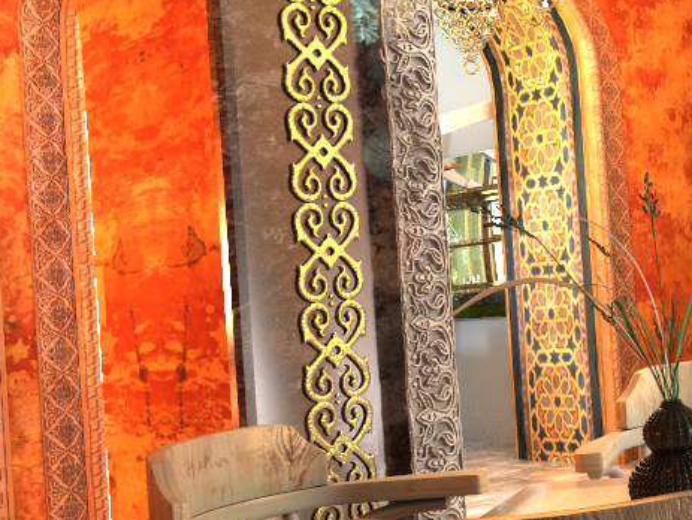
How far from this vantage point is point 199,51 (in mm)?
4596

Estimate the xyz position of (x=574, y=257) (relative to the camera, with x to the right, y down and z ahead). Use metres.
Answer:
(1.68, -0.01, 9.65)

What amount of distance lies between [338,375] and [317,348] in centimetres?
13

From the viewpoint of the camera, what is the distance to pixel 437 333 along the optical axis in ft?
15.6

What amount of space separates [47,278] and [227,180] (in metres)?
3.22

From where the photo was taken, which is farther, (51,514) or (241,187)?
(51,514)

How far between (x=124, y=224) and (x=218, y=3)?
104 cm

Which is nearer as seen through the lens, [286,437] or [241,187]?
[286,437]

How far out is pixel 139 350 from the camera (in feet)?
16.7

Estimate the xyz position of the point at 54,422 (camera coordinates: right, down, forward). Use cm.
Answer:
(-142, 84, 747)

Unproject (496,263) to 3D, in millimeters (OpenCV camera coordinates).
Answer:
(1296, 38, 11371)

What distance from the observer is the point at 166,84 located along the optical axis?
4820 mm

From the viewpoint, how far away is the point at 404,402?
4.76 m

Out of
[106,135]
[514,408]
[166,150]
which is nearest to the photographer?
[166,150]

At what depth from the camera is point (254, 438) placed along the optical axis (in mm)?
3167

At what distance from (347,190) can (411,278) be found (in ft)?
1.26

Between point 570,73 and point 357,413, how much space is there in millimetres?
5536

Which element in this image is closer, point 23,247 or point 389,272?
point 389,272

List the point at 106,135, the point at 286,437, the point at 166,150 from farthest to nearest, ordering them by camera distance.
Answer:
the point at 106,135, the point at 166,150, the point at 286,437

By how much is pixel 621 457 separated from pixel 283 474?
658 centimetres

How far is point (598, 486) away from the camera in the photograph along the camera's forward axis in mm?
3010

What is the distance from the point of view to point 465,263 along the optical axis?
11.8 metres

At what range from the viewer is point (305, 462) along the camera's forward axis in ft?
10.5
